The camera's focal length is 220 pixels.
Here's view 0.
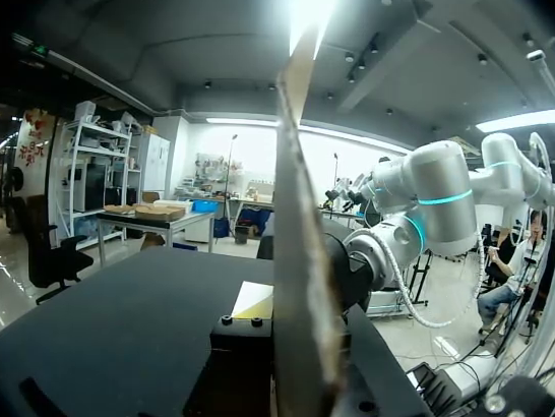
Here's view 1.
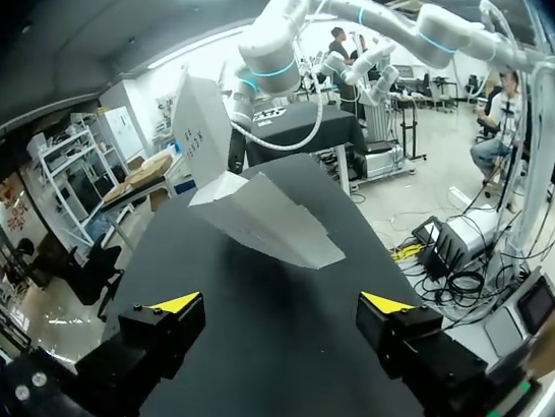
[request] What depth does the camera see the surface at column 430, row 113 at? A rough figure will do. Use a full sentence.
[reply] In camera coordinates, the surface at column 430, row 113 has a depth of 11 feet.
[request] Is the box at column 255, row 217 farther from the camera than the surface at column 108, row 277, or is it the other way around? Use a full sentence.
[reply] Measured from the camera, the farther of the box at column 255, row 217 and the surface at column 108, row 277 is the surface at column 108, row 277.
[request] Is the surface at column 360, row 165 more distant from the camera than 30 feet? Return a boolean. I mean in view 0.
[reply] False
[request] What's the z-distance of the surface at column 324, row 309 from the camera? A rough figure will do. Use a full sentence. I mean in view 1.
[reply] From the lens, the surface at column 324, row 309 is about 1 foot away.
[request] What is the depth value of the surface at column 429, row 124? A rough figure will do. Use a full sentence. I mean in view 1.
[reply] From the lens, the surface at column 429, row 124 is about 9 feet away.
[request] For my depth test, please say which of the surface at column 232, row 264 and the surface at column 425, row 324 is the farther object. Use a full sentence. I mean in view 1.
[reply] Looking at the surface at column 232, row 264 and the surface at column 425, row 324, the one further back is the surface at column 232, row 264.
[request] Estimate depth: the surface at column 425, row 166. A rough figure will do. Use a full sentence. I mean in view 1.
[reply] Seen from the camera, the surface at column 425, row 166 lies at a depth of 6 feet.
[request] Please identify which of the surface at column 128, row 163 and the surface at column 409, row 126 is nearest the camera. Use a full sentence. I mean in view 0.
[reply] Between the surface at column 409, row 126 and the surface at column 128, row 163, the nearer to the camera turns out to be the surface at column 128, row 163.
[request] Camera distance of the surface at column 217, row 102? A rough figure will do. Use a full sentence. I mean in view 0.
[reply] The surface at column 217, row 102 sits 14 feet from the camera.
